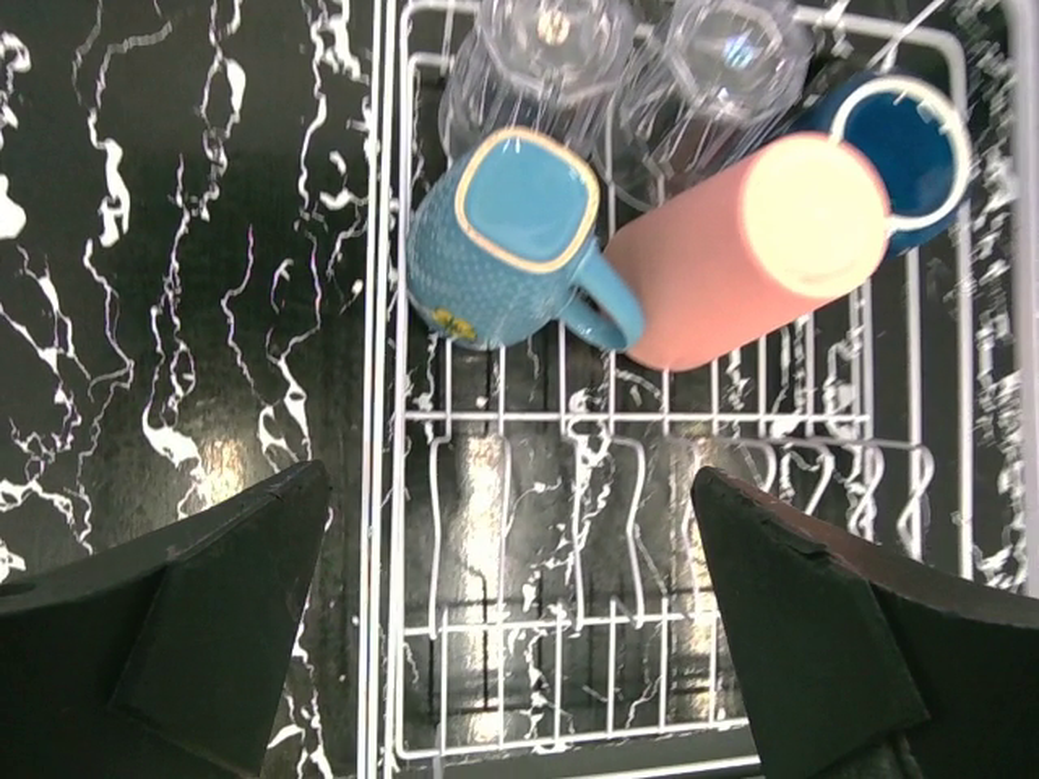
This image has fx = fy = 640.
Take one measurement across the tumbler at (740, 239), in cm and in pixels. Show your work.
Physical size ≈ 6.3 cm
Endpoints: (710, 178), (783, 324)
Size in pixels = √((783 - 710)² + (324 - 178)²) = 163 px
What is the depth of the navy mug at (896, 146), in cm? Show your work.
Physical size ≈ 7.9 cm
Endpoints: (848, 81), (951, 221)
Size in pixels = √((951 - 848)² + (221 - 81)²) = 174 px
Depth = focal length · physical size / size in pixels = 640 · 7.9 / 174 = 29.1 cm
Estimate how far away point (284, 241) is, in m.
0.33
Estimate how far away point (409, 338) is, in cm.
34.2
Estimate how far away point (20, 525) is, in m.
0.30
